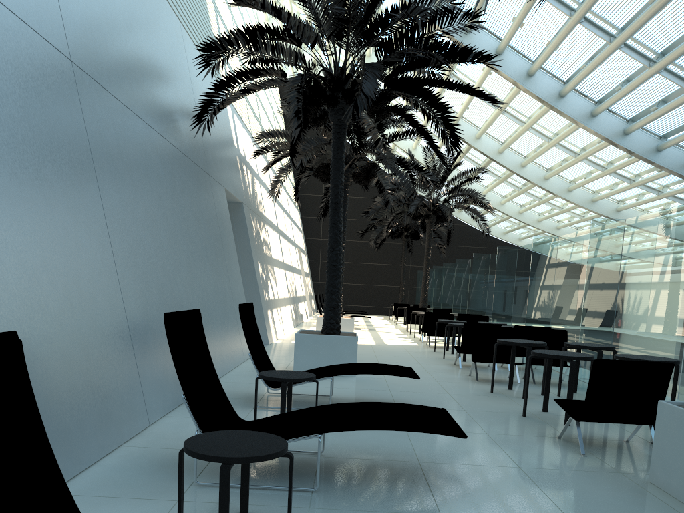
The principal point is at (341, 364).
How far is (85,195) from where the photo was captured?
16.1ft

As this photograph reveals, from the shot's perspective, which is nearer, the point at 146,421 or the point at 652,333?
the point at 146,421

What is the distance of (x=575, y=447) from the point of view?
5511 mm

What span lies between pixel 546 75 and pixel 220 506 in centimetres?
1541

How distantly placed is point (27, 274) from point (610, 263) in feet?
26.5

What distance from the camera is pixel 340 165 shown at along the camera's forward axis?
30.8ft

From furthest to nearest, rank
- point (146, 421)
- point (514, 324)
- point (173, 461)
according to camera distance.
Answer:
point (514, 324) → point (146, 421) → point (173, 461)

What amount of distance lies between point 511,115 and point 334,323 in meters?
12.0

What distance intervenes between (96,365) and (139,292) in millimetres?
1419

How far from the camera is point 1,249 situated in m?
3.55

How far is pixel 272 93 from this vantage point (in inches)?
1078

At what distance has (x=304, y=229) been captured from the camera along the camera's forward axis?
1325 inches

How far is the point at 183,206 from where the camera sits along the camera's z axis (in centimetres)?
798

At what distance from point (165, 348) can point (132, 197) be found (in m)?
1.60

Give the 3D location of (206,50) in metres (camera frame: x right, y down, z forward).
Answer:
(-1.80, -4.16, 7.70)

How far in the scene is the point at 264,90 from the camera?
23.4 metres

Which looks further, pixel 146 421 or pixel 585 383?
pixel 585 383

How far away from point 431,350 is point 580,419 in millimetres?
8982

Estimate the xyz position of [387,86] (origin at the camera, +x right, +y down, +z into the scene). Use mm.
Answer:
(711, -4329, 9055)

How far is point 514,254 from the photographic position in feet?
47.6

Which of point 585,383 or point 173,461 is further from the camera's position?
point 585,383

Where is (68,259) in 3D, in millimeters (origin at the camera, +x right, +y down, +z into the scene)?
(-2065, -795, 4396)

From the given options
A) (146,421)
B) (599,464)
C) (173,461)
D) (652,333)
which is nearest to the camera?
(173,461)
